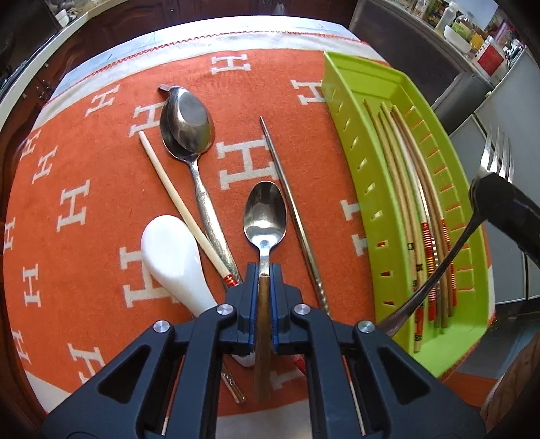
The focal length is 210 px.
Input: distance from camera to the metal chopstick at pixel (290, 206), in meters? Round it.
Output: 0.15 m
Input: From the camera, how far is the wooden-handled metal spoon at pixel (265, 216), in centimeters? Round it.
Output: 14 cm
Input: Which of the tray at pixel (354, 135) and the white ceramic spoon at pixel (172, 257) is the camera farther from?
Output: the tray
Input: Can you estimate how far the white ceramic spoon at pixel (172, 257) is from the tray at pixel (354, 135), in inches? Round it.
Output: 6 in
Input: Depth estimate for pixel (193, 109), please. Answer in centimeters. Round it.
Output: 15 cm
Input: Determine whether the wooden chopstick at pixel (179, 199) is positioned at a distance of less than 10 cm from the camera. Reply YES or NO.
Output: NO
